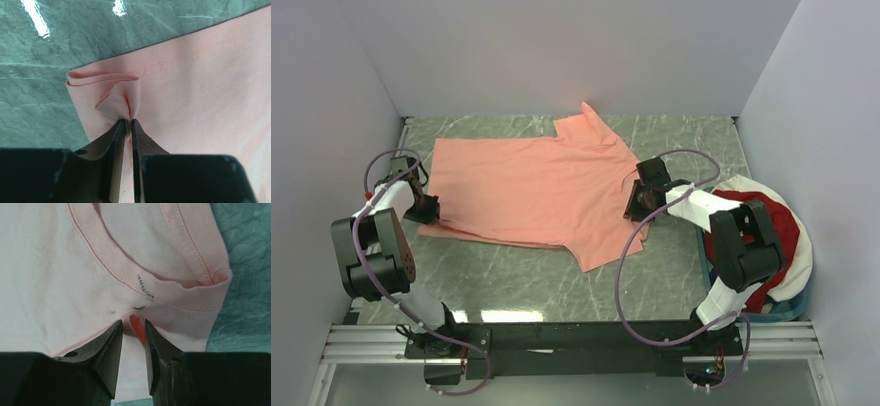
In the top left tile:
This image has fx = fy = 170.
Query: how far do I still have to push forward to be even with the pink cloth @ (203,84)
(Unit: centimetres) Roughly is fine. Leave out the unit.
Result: 4
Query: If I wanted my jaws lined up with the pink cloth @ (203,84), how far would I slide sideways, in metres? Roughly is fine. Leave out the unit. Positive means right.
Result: 0.08
